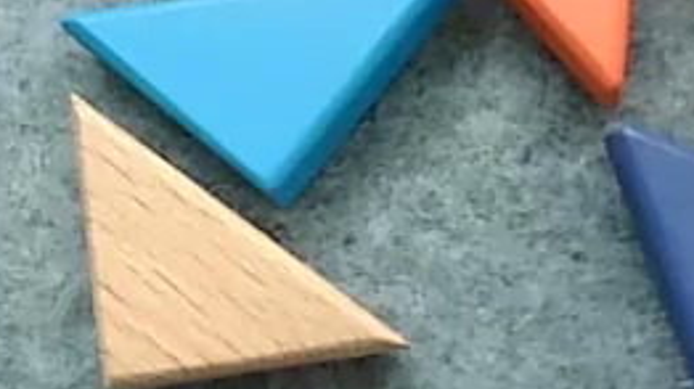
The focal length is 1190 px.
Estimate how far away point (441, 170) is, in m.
0.140
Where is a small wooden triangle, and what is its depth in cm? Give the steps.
Location: (189, 271)
Edge pixels: (116, 388), (242, 218)
Span in the image = sqrt((242 - 116)^2 + (388 - 218)^2) = 212 px
Actual span: about 2.4 cm
Distance = focal length * actual span / span in the image = 1190 * 2.4 / 212 = 13.5 cm
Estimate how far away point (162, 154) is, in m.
0.144
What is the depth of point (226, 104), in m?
0.135
